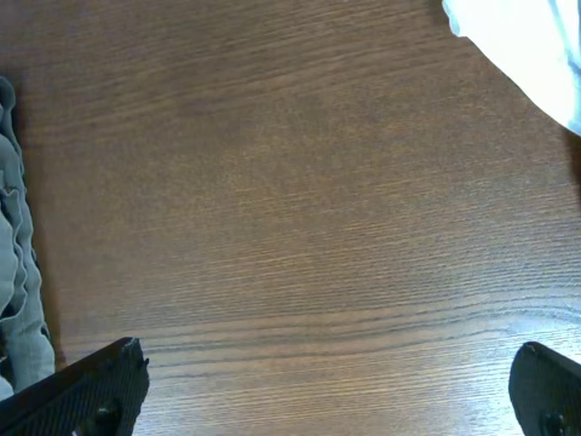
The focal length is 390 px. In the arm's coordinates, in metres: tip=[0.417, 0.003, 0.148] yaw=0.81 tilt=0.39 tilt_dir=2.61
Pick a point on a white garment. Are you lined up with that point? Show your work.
White garment: at (527, 32)
Where the gripper would land: (351, 258)
Offset right in the picture ≈ 0.101 m
Offset up in the picture ≈ 0.136 m
Picture right, in the arm's axes = (cos(yaw), sin(yaw)) = (cos(0.81), sin(0.81)) = (0.689, 0.724)
Picture up, in the arm's axes = (-sin(yaw), cos(yaw)) = (-0.724, 0.689)
Move = offset right × picture right + offset up × picture up = 0.101 × (0.689, 0.724) + 0.136 × (-0.724, 0.689) = (-0.029, 0.167) m
Goal = tip + move = (0.417, 0.003) + (-0.029, 0.167) = (0.388, 0.170) m
Distance to move = √((-0.029)² + 0.167²) = 0.169 m
Lined up (within 0.02 m)? 0.169 ≥ 0.02, so no
